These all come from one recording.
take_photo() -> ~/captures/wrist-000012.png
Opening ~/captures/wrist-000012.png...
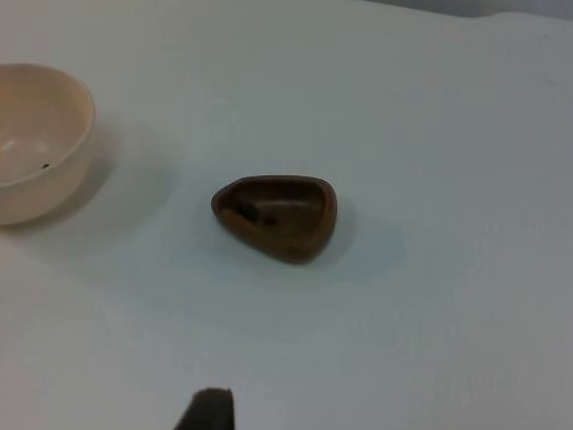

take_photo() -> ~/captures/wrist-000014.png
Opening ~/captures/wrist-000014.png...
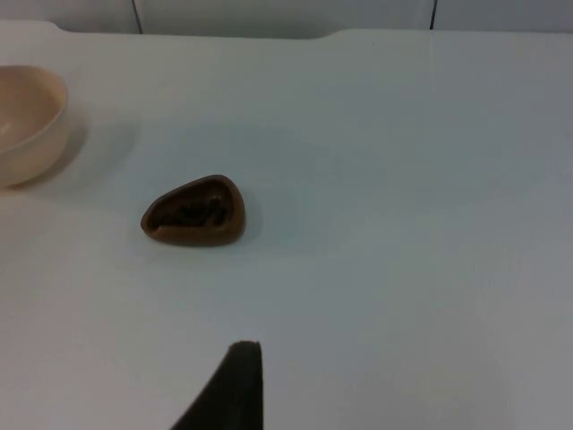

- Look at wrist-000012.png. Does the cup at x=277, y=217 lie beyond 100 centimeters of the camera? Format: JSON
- {"answer": false}
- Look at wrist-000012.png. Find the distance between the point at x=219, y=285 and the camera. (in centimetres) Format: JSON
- {"answer_cm": 48.1}
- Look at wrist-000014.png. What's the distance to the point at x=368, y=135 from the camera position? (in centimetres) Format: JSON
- {"answer_cm": 59.0}
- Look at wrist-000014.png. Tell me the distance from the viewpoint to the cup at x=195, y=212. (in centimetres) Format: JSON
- {"answer_cm": 51.3}
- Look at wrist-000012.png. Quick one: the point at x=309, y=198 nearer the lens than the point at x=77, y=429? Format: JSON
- {"answer": false}
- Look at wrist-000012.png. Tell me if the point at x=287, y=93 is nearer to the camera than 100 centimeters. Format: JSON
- {"answer": true}
